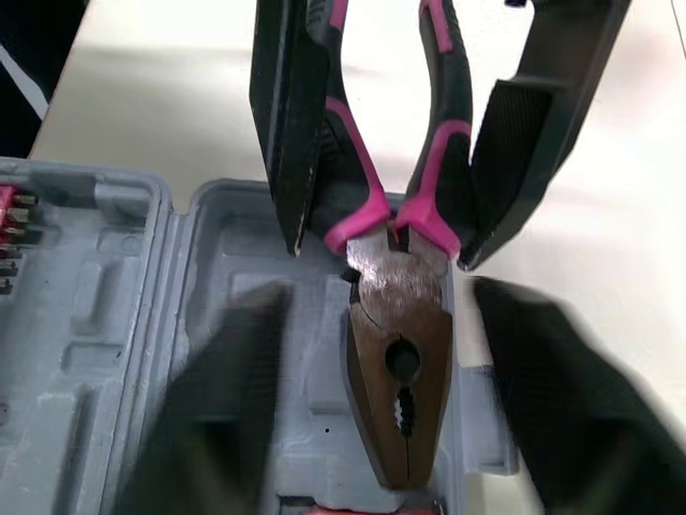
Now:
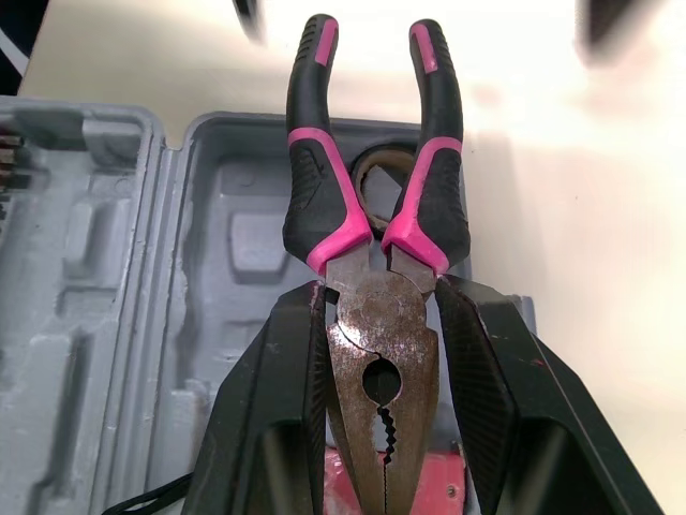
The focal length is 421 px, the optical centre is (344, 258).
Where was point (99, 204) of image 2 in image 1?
[107, 262]
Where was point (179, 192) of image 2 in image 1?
[184, 255]
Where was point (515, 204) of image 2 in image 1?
[498, 269]
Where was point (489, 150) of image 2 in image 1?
hidden
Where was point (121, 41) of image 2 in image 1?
[133, 101]
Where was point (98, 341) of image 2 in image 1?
[101, 399]
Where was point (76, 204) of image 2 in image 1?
[85, 262]
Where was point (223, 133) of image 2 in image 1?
[227, 198]
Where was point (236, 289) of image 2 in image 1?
hidden
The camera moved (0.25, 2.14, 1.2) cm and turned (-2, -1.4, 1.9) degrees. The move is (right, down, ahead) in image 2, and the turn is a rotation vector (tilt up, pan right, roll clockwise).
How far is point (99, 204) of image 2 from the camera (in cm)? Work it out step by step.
Same point in image 1: (107, 262)
Lens distortion: small
With the camera's turn undone = (107, 262) rotated by (2, 1.4, -1.9) degrees = (120, 255)
Disparity in y = 255 − 204 = 51 px
Pixels from centre = 255 − 258 = -3 px
Depth = (focal length × move down − pixels from centre × move ahead) ÷ disparity = (421 × 2.14 − (-3) × 1.2) ÷ 51 = (900.94 − (-3.6)) ÷ 51 = 904.54 ÷ 51 = 17.7 cm
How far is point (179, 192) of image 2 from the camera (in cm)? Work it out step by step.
Same point in image 1: (184, 255)
Lens distortion: small
With the camera's turn undone = (184, 255) rotated by (2, 1.4, -1.9) degrees = (195, 245)
Disparity in y = 245 − 192 = 53 px
Pixels from centre = 245 − 258 = -13 px
Depth = (focal length × move down − pixels from centre × move ahead) ÷ disparity = (421 × 2.14 − (-13) × 1.2) ÷ 53 = (900.94 − (-15.6)) ÷ 53 = 916.54 ÷ 53 = 17.3 cm
